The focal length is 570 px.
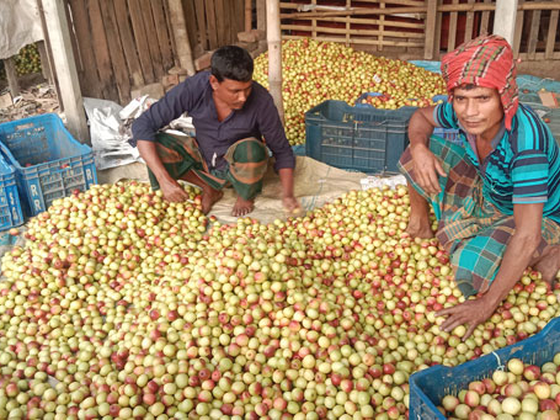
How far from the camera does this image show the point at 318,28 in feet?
27.5

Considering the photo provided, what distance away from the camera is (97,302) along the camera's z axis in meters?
3.48

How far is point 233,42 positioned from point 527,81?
13.7 ft

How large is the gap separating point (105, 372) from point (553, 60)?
7557mm

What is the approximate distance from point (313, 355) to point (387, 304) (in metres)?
0.68

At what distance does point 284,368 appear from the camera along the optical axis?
2.75 meters

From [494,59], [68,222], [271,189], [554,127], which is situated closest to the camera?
[494,59]

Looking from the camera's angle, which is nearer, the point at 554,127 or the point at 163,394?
the point at 163,394

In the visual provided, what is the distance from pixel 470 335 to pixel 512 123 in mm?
1082

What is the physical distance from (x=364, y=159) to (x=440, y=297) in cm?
209

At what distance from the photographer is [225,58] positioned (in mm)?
3621

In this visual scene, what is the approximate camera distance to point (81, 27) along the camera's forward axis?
239 inches

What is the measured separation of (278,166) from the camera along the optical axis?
4410 millimetres

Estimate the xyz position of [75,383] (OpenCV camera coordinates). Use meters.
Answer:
(-0.98, 0.83, 2.79)

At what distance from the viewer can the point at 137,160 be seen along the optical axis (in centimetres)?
528

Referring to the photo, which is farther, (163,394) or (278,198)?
(278,198)

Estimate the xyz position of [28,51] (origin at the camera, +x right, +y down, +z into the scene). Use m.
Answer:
(-2.73, -1.73, 6.35)

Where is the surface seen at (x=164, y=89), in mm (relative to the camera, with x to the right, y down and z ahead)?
(-1412, -1475, 7062)

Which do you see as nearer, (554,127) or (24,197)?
(24,197)

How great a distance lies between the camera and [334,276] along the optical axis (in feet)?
11.7

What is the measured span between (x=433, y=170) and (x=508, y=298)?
825mm

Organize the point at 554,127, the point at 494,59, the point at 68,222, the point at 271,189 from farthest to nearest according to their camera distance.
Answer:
1. the point at 554,127
2. the point at 271,189
3. the point at 68,222
4. the point at 494,59

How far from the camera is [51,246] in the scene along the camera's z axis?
3807mm
